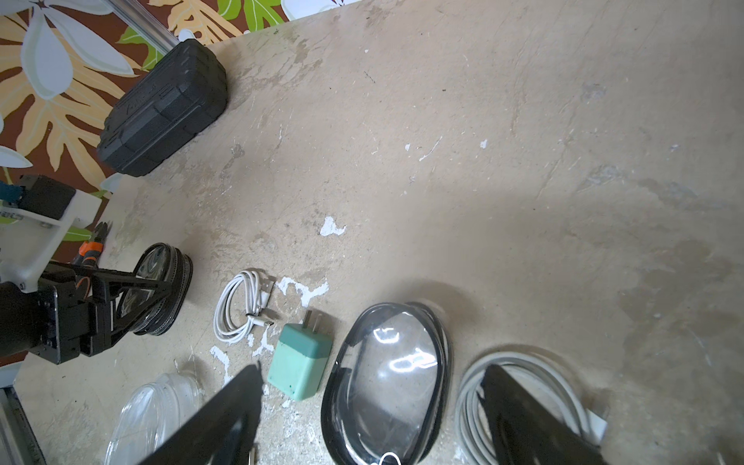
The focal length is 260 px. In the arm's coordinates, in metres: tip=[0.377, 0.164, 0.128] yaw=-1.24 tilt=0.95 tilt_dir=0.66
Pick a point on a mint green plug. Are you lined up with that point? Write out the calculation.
Mint green plug: at (303, 347)
Going straight down, the gripper lands at: (435, 368)
Gap right in the picture ≈ -0.102 m
Gap up in the picture ≈ 0.013 m
Picture right, in the arm's axes = (cos(yaw), sin(yaw)) = (cos(-1.24), sin(-1.24)) = (0.325, -0.946)
Picture up, in the arm's axes = (-sin(yaw), cos(yaw)) = (0.946, 0.325)
Move = gap right · picture right + gap up · picture up = -0.102 · (0.325, -0.946) + 0.013 · (0.946, 0.325) = (-0.021, 0.101) m
Target = tip + move = (0.377, 0.164) + (-0.021, 0.101) = (0.356, 0.265) m
Distance to move = √((-0.021)² + 0.101²) = 0.103 m
Lined up (within 0.02 m)? 0.103 ≥ 0.02, so no
